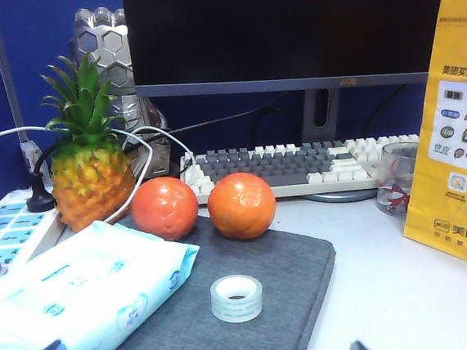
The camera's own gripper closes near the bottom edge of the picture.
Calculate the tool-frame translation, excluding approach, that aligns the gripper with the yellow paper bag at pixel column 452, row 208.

0.242 meters right / 0.135 meters down

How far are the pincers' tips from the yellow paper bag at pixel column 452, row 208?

About 0.406 meters

